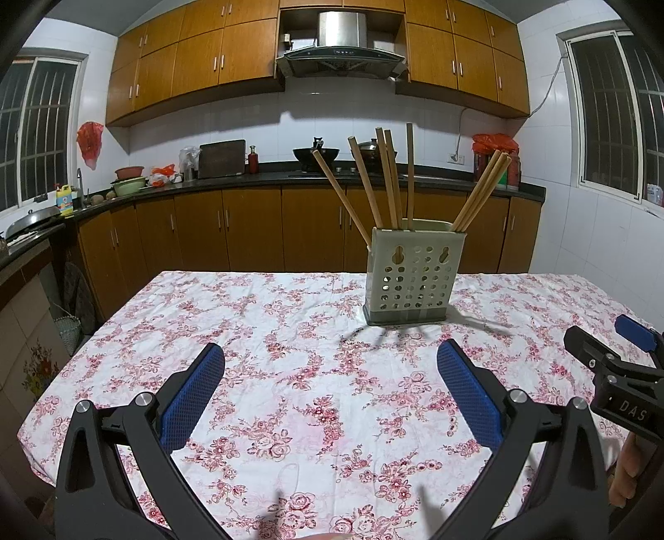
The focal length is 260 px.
> I'd like the distance from the camera to the floral tablecloth @ (291, 332). (Unit: mm) Answer in JSON.
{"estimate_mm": 351}
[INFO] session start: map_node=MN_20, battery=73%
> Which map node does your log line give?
The log line gives map node MN_20.
> Which of the pale perforated utensil holder @ (411, 274) and the spot at (489, 89) is at the front, depth-wise? Answer in JSON.
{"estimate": "pale perforated utensil holder @ (411, 274)"}
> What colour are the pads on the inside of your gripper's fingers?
The pads are blue.
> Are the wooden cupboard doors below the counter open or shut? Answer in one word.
Shut
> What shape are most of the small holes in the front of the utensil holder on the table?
Small and round
